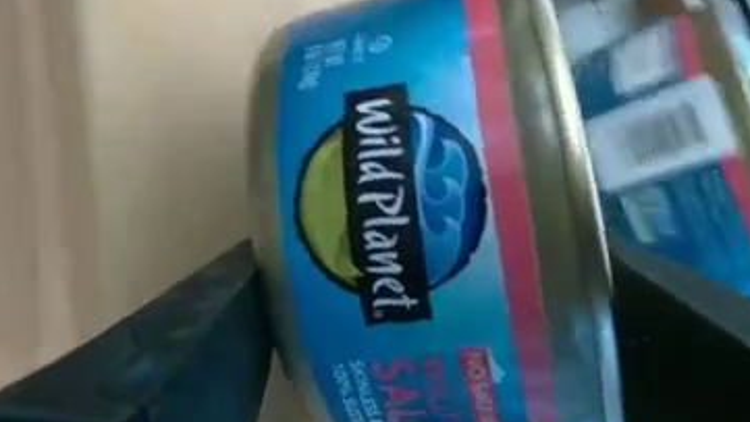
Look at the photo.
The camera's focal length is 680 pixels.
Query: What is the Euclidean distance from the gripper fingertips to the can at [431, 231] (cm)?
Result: 2.8 centimeters
